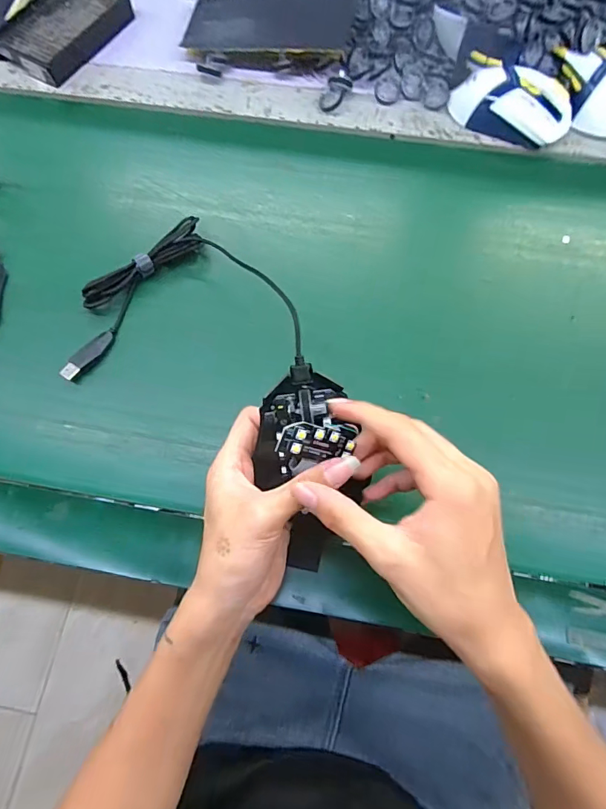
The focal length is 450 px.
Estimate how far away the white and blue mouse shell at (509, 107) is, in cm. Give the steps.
Endpoints: (453, 89), (570, 126)
Physical size ~ 12.2 cm
Size in pixels = sqrt((570 - 453)**2 + (126 - 89)**2) = 123 px
Distance from the camera = focal length * physical size / size in pixels = 450 * 12.2 / 123 = 44.6 cm
